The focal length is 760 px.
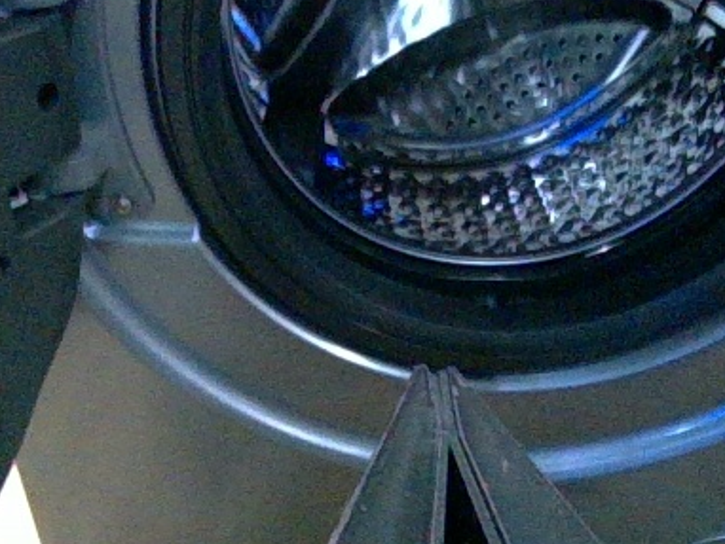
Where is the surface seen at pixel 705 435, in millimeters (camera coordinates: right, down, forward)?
(208, 99, 463)

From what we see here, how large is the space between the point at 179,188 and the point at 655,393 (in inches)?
11.80

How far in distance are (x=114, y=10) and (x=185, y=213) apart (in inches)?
4.12

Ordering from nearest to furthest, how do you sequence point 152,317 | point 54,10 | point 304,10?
point 54,10
point 152,317
point 304,10

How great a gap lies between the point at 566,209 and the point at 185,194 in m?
0.396

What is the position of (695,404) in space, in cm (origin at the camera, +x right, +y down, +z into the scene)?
(20.1, 8.0, 45.9)

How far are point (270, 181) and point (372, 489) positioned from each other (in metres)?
0.354

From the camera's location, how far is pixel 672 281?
434 mm

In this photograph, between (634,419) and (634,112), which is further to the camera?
(634,112)

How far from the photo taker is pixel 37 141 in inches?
11.68

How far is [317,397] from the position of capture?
0.451m

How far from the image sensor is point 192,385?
1.419 ft

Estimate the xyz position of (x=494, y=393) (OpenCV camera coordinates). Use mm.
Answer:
(78, 72, 451)

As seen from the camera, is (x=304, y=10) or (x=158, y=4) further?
(x=304, y=10)

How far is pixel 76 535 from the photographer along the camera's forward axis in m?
0.526

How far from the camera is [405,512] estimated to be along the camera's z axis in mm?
72

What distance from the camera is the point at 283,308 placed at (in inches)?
16.58

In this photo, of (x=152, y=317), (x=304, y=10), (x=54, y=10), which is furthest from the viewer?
(x=304, y=10)

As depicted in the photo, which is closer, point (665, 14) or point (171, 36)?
point (171, 36)

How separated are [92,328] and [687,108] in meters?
0.584

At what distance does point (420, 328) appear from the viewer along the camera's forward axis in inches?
17.29

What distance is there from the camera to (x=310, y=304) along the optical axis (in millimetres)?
419

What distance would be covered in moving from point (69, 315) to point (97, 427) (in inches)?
4.66
